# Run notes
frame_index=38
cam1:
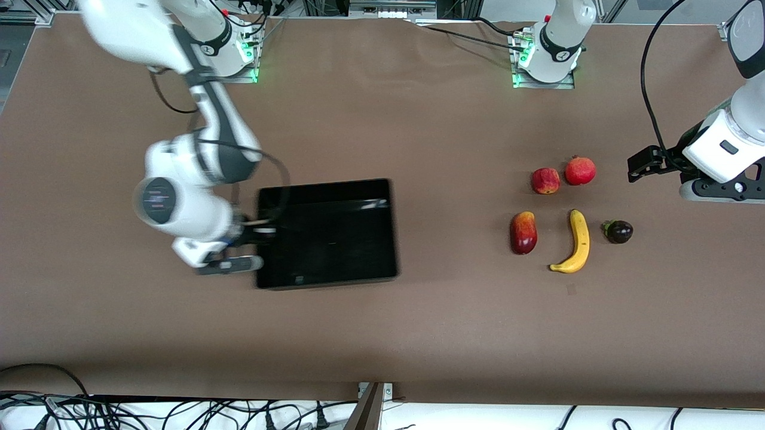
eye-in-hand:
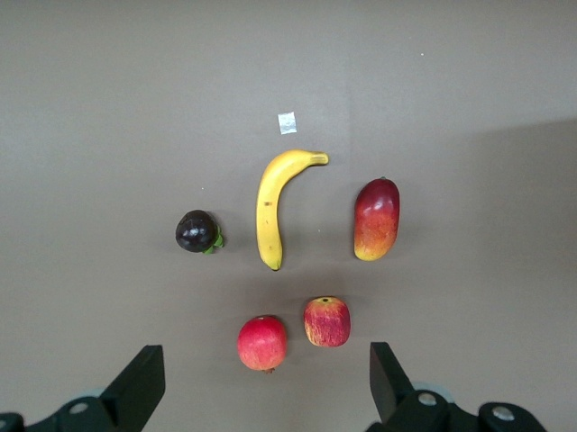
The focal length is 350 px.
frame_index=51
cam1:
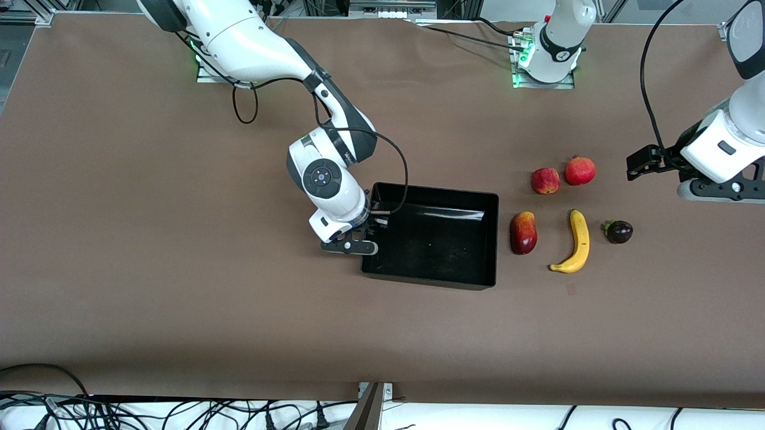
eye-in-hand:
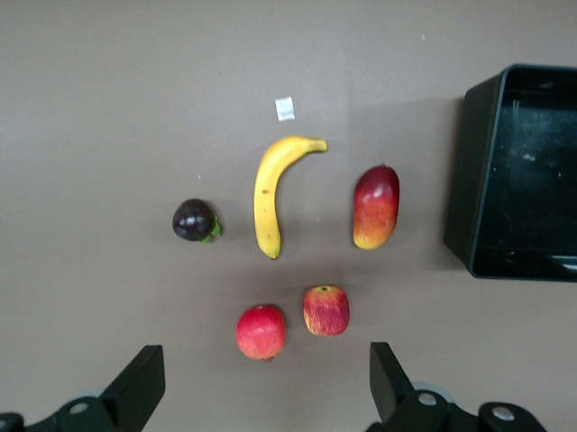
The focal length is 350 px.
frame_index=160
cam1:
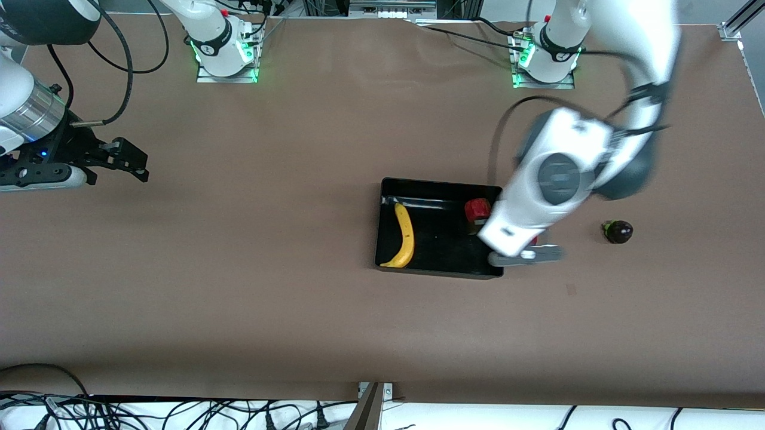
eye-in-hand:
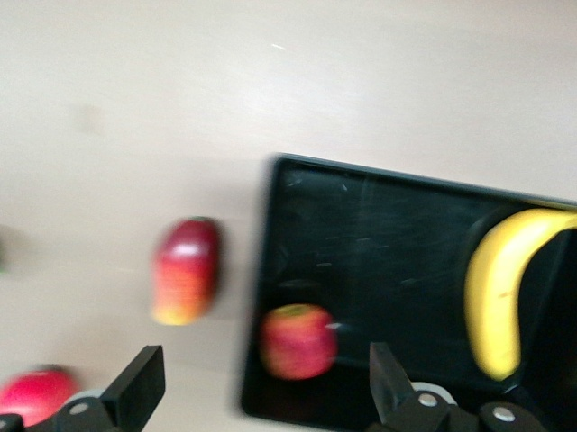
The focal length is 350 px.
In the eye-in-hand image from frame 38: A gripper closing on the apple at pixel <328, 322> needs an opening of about 7 cm.
